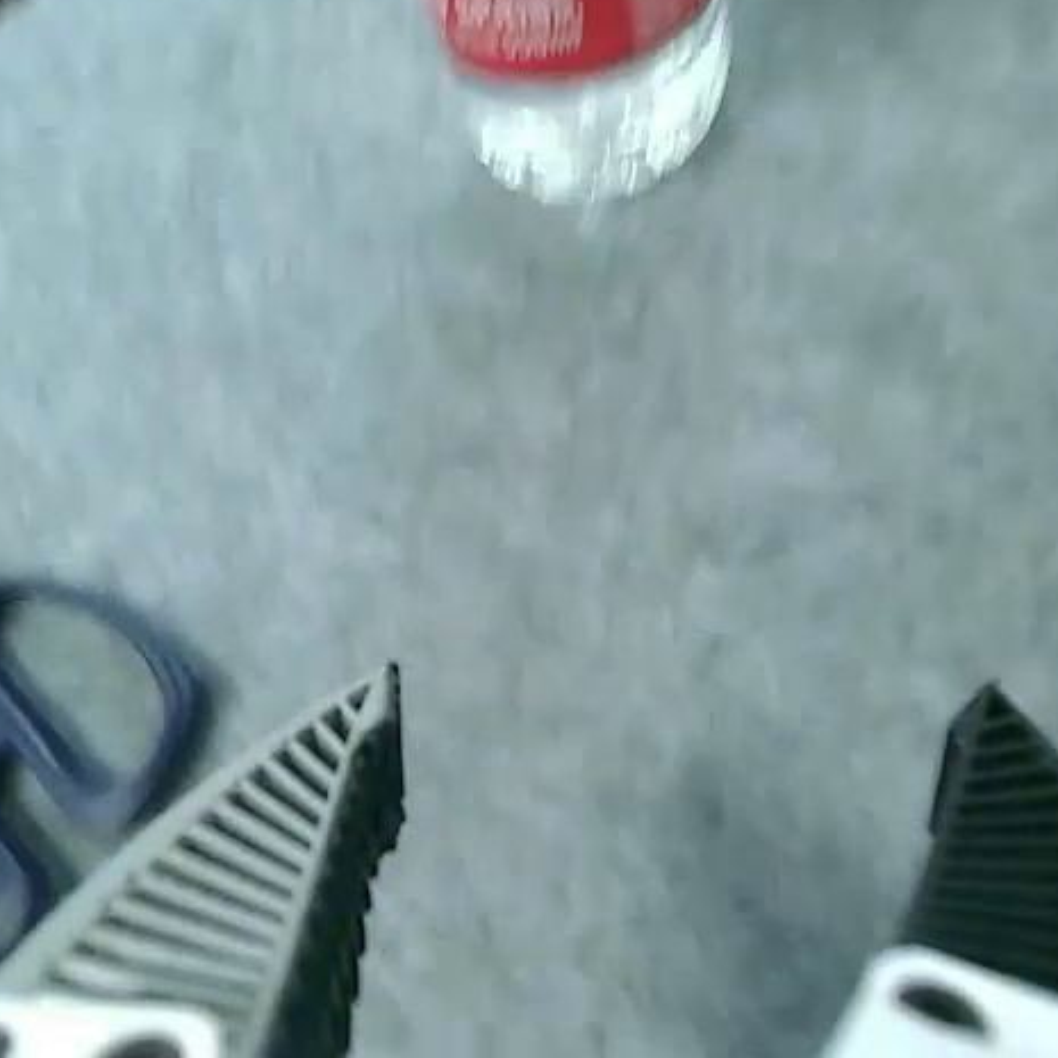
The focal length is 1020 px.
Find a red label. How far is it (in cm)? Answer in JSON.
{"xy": [522, 21], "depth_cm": 18.0}
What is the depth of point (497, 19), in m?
0.180
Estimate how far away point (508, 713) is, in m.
0.177
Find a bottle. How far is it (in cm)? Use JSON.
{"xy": [588, 67], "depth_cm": 18.9}
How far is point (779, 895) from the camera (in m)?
0.154
